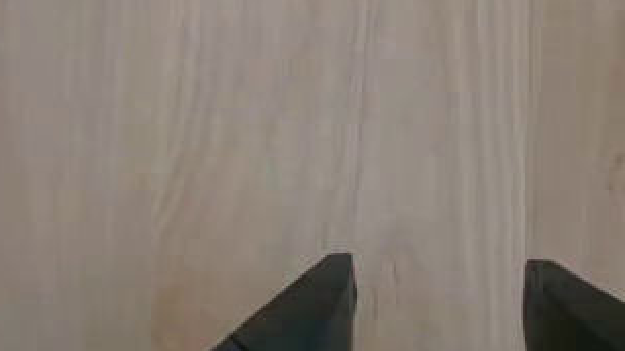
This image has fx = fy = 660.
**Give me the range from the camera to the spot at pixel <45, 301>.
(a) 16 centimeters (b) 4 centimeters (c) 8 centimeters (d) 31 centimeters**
a

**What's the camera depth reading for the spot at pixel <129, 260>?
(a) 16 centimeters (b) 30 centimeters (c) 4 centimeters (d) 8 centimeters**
a

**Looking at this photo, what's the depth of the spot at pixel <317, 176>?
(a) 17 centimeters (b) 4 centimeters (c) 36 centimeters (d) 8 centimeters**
a

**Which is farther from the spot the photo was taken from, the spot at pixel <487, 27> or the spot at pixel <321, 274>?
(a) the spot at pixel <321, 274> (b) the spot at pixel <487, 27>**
b

